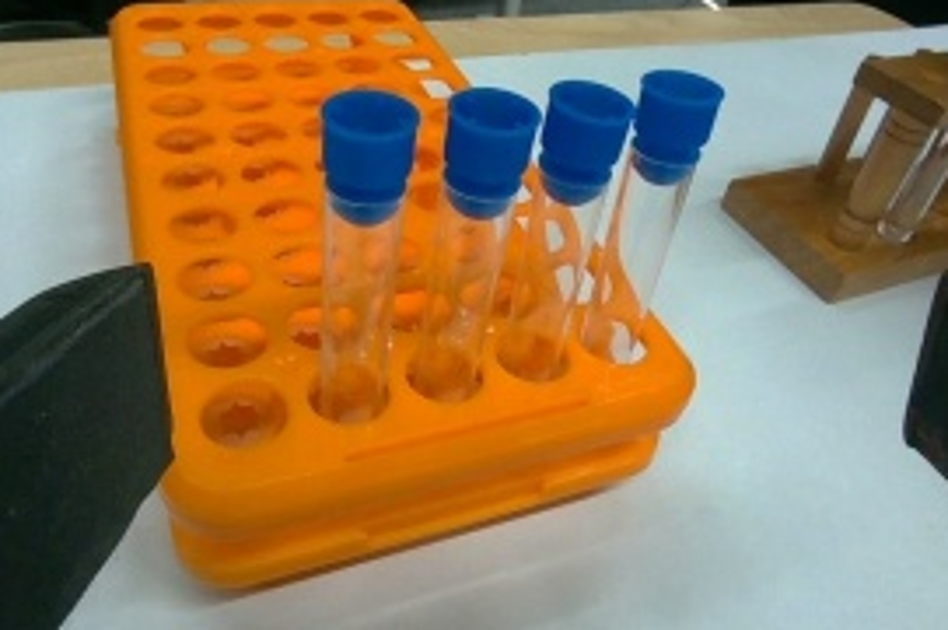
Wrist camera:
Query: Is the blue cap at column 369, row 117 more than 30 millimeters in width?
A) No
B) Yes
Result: A)
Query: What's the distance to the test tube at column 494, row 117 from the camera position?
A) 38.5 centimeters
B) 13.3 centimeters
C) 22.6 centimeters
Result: B)
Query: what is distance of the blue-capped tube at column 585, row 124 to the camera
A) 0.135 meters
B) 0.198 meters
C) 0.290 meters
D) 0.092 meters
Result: A)
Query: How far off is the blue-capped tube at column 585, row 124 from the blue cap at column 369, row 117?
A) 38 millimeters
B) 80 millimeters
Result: A)
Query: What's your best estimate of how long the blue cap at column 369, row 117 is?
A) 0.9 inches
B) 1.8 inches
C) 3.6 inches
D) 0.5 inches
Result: A)
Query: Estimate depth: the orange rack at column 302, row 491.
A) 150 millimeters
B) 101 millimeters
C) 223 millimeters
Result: A)
